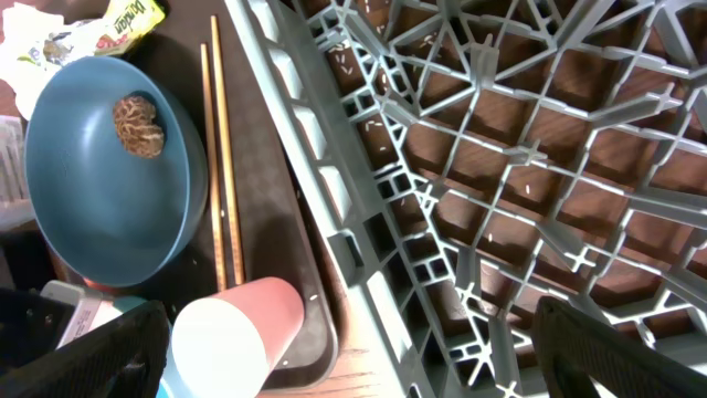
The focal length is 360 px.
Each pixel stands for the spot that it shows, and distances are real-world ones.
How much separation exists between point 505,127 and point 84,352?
0.250m

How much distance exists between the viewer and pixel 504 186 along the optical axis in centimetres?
25.1

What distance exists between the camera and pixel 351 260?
202 millimetres

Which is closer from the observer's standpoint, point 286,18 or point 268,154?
point 286,18

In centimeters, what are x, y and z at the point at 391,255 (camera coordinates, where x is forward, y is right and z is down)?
(25.1, 2.9, 4.1)

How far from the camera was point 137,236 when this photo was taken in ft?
1.202

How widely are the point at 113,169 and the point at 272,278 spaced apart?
21.0 cm

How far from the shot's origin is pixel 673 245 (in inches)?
8.80

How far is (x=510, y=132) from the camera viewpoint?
24.6 cm

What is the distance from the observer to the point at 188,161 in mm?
279

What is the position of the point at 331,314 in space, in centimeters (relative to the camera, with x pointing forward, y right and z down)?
(30.3, -1.5, 9.9)

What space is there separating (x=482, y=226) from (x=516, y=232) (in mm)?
29

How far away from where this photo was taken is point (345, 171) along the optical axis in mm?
230

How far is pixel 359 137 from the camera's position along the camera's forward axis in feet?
0.907

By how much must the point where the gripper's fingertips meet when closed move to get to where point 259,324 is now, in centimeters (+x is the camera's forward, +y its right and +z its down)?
(14.4, -6.0, 5.0)

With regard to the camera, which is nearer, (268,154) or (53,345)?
(53,345)

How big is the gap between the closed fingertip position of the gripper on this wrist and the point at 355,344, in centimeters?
22.8

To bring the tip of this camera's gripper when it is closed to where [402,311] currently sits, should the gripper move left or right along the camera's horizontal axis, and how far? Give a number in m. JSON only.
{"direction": "right", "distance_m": 0.034}

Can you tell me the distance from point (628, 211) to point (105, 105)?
0.441 metres

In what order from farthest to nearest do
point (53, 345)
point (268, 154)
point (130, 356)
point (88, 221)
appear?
point (88, 221) → point (268, 154) → point (53, 345) → point (130, 356)

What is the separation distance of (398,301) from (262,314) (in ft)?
0.312

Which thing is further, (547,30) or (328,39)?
(328,39)

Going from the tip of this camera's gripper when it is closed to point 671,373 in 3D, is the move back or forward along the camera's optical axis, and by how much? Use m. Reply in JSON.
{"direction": "back", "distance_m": 0.035}

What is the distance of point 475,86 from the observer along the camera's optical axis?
0.235 meters

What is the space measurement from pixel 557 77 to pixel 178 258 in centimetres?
35.8

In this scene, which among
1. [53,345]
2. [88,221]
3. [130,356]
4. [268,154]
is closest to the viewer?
[130,356]

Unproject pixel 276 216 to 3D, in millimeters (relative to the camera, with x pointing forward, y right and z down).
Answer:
(314, -64, 17)
